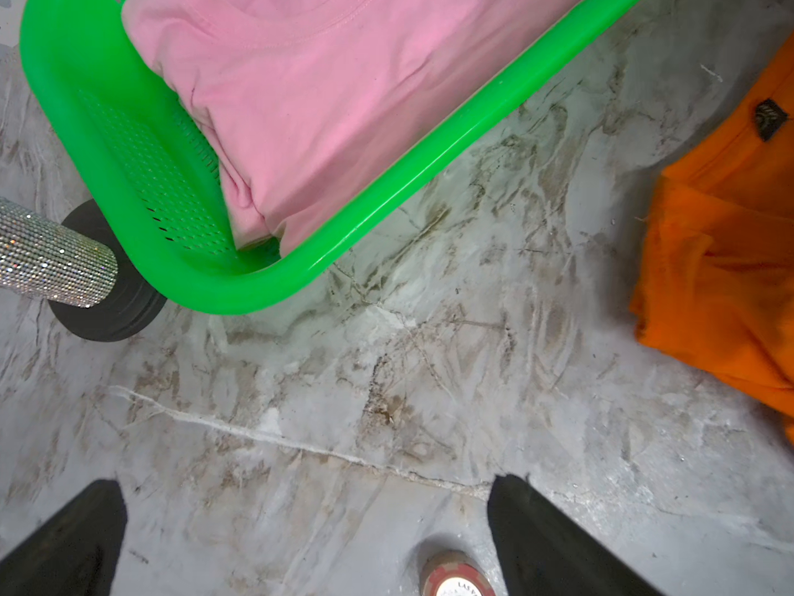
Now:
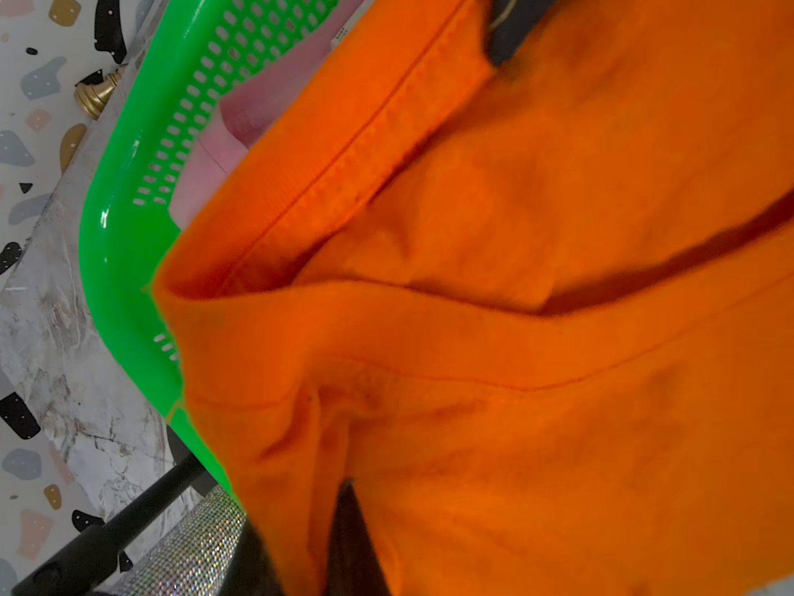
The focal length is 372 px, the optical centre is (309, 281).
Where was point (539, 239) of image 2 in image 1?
out of view
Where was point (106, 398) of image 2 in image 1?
out of view
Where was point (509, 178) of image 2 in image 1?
out of view
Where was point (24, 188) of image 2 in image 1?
out of view
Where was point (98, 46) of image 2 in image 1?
out of view
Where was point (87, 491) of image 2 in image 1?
out of view
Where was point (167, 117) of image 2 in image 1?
out of view
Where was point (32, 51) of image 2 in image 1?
out of view
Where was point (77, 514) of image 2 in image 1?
out of view
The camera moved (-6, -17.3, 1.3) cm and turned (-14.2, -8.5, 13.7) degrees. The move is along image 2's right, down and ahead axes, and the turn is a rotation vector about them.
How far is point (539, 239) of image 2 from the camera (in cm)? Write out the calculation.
In image 1: out of view, so can't triangulate
Depth: about 8.6 cm
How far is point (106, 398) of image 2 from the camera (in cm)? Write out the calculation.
In image 1: out of view, so can't triangulate
Depth: about 35.4 cm
